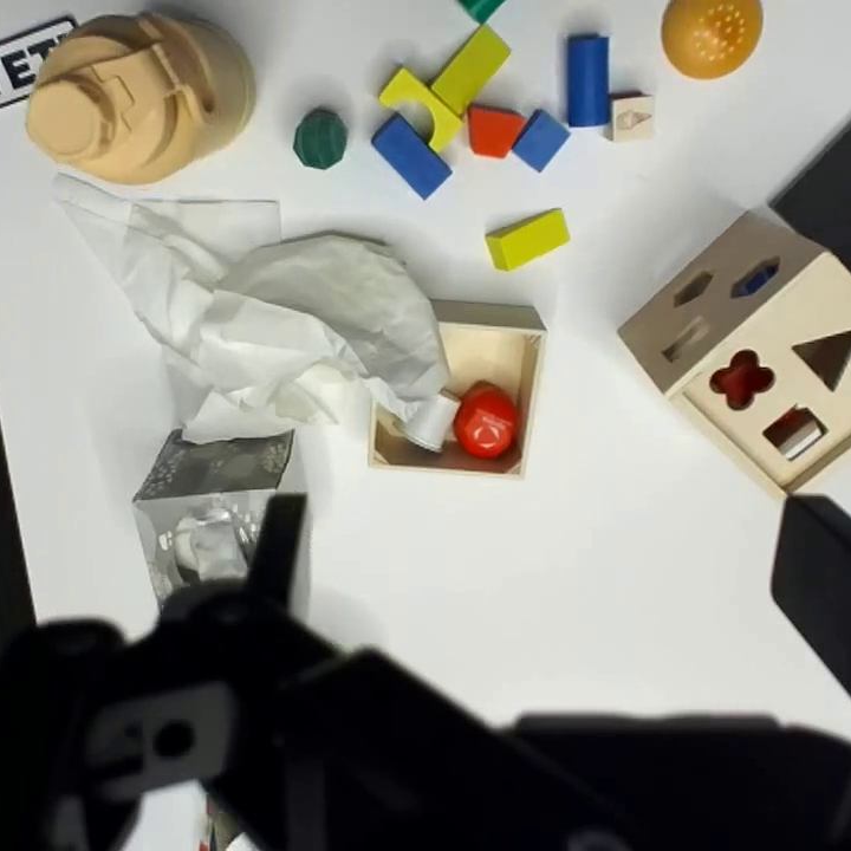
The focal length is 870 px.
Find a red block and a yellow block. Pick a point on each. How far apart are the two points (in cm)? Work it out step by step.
Red block: pixel (494, 131), depth: about 63.5 cm
Yellow block: pixel (530, 241), depth: about 68.7 cm
Gap in the image plane: about 7.8 cm
Depth gap = 68.7 - 63.5 = 5.2 cm
Distance = sqrt(gap in the image plane^2 + depth gap^2) = sqrt(7.8^2 + 5.2^2) = 9.4 cm
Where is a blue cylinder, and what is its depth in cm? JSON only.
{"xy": [588, 80], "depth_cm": 62.5}
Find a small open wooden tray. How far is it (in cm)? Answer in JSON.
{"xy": [450, 459], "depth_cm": 72.6}
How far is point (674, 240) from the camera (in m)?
0.695
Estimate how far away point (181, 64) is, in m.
0.453
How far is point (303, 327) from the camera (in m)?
0.644
